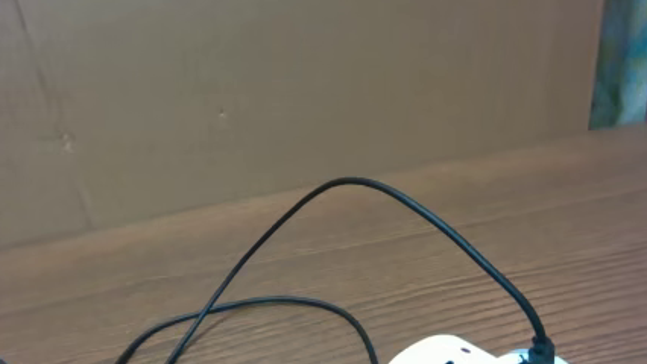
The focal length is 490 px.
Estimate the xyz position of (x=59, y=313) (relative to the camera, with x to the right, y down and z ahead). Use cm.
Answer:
(-25.4, 12.6, 44.4)

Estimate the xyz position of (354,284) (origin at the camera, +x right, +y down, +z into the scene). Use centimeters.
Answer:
(2.7, 9.1, 44.1)

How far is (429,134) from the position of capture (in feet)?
2.178

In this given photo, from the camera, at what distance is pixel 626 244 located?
17.88 inches

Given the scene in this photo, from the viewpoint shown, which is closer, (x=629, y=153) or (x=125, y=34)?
(x=125, y=34)

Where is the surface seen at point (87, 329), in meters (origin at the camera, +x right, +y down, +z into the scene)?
(-0.211, 0.132, 0.414)

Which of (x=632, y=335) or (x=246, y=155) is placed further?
(x=246, y=155)

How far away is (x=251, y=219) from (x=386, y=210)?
15.8 centimetres

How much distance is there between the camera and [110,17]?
0.536m

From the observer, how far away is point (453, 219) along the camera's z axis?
528mm

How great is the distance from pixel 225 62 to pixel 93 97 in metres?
0.161

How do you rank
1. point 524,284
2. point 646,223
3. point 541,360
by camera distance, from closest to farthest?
point 541,360, point 524,284, point 646,223

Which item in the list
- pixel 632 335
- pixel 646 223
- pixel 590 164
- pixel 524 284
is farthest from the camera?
pixel 590 164

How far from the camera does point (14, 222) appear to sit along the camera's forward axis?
0.584 m

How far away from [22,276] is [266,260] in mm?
285

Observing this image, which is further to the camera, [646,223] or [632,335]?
[646,223]

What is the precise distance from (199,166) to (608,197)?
1.488ft

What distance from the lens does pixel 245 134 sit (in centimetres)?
61.2

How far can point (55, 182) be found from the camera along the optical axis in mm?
580

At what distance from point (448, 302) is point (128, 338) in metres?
0.268

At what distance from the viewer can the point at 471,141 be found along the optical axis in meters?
0.681

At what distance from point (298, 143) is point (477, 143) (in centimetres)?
24.1

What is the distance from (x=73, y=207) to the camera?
0.595 meters
